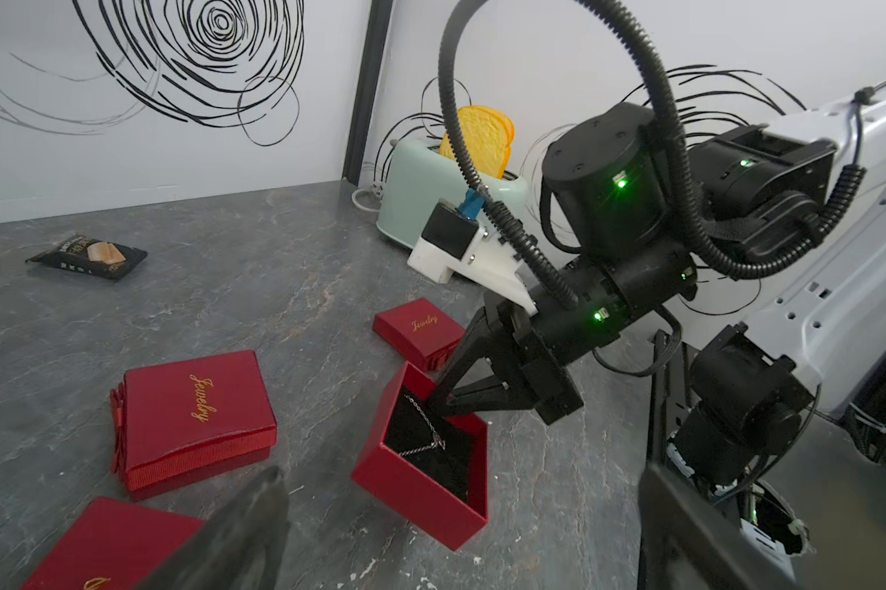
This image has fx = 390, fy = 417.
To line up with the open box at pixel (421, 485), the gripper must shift left.
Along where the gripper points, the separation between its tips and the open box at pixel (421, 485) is 83 mm.
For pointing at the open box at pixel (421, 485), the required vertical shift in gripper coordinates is down.
